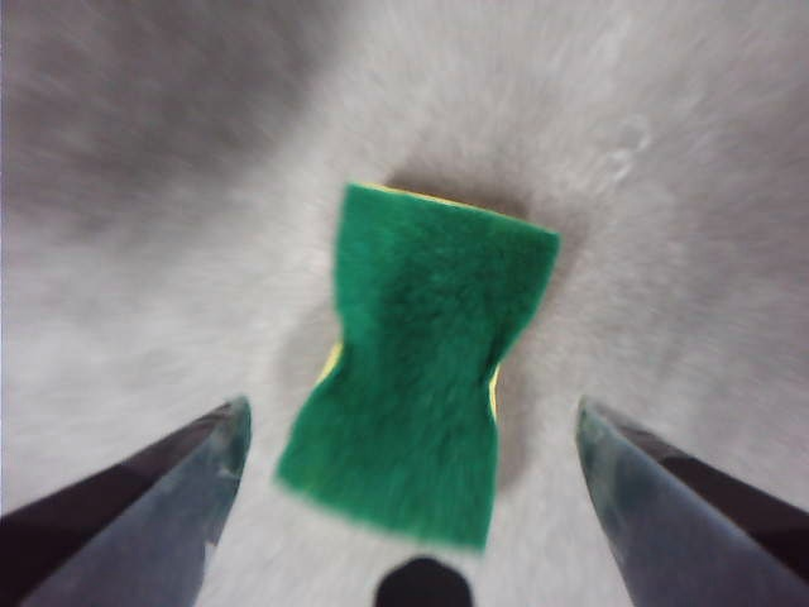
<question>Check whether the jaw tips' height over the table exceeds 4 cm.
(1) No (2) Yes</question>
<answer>(2) Yes</answer>
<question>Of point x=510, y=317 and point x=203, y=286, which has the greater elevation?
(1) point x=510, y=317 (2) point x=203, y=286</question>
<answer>(1) point x=510, y=317</answer>
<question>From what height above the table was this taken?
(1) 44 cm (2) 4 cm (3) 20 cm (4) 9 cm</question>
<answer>(3) 20 cm</answer>
